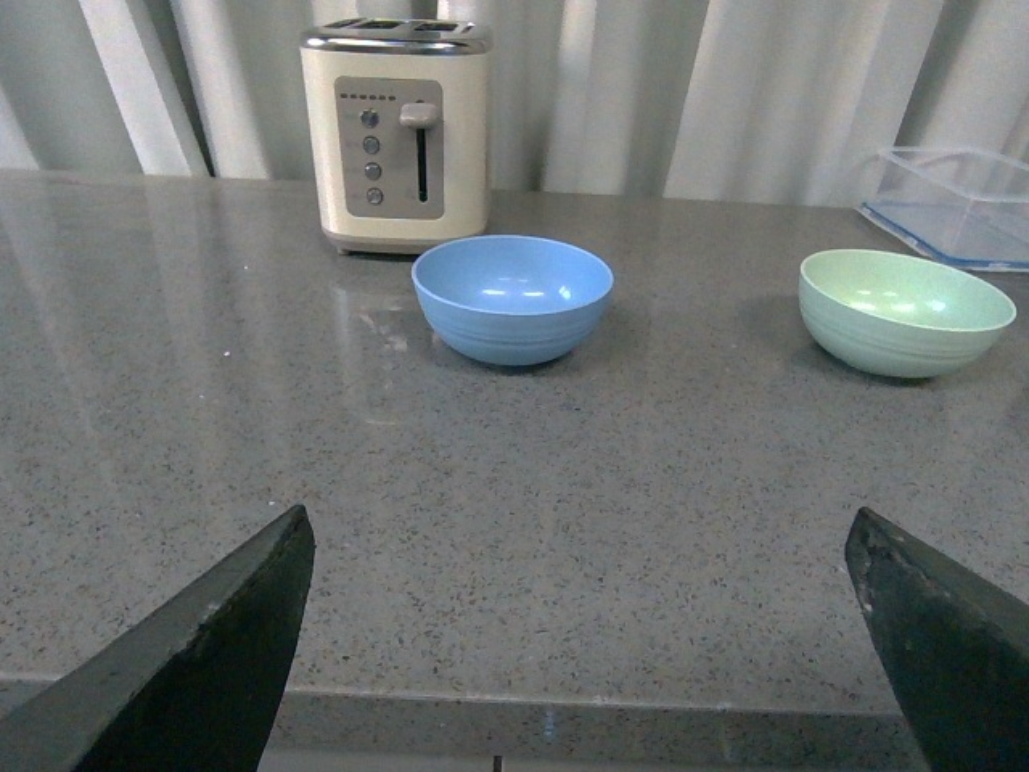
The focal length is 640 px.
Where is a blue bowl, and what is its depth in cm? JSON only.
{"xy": [505, 298], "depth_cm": 48.9}
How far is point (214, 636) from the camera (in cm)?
7.2
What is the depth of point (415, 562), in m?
0.285
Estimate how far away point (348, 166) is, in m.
0.525
